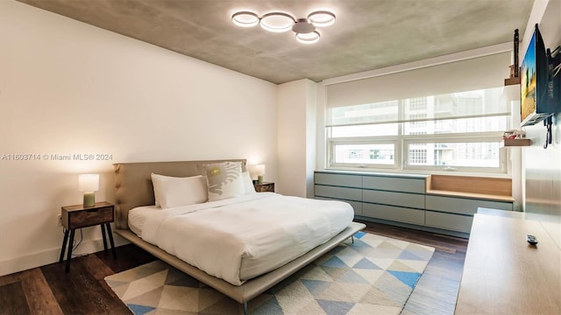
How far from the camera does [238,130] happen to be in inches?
182

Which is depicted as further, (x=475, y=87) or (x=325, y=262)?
(x=475, y=87)

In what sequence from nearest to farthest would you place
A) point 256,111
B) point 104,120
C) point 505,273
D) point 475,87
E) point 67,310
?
point 505,273 → point 67,310 → point 104,120 → point 475,87 → point 256,111

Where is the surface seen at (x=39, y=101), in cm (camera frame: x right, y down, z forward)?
(-236, -55, 262)

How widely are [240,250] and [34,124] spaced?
96.5 inches

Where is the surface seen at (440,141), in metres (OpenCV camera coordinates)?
(2.41, -0.24, 4.04)

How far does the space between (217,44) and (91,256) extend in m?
2.84

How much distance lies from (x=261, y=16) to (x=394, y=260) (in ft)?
9.30

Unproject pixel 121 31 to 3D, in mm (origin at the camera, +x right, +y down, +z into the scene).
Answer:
(-1812, -1443, 3061)

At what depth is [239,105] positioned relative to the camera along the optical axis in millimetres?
4633

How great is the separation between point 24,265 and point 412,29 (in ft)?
15.1

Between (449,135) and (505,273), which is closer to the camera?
(505,273)

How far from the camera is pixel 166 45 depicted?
11.4 feet

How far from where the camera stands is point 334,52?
12.1 ft

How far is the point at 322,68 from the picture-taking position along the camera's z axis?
4.43 m

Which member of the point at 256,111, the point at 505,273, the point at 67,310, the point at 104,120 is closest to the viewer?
the point at 505,273

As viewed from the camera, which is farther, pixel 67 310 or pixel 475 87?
pixel 475 87

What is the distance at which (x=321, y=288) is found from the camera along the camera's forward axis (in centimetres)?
223

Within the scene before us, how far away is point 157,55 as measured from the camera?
350cm

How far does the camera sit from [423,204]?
375 cm

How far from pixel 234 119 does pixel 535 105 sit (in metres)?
3.80

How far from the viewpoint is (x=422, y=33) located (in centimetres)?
310

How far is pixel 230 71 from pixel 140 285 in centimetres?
337
